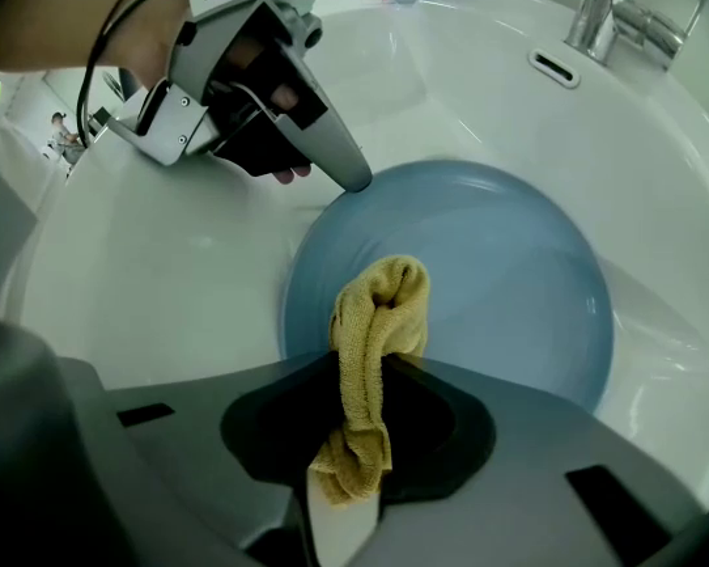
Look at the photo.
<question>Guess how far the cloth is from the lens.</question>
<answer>9.7 cm</answer>
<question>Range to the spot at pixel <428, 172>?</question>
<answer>14.0 cm</answer>
